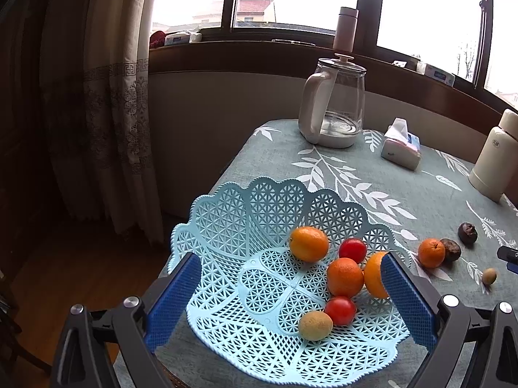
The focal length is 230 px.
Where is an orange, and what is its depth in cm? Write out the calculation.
Location: (308, 243)
Edges: (289, 244), (328, 244)
Size in pixels = 328 - 289 = 39 px
Actual size ≈ 4.1 cm
Depth = focal length · actual size / size in pixels = 230 · 4.1 / 39 = 24.2 cm
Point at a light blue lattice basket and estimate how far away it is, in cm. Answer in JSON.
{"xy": [250, 300], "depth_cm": 18.1}
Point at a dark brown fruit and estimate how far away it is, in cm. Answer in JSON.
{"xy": [452, 248], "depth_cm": 24.4}
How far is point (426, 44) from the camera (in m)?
0.63
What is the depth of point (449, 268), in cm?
24.5
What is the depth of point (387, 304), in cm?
17.5
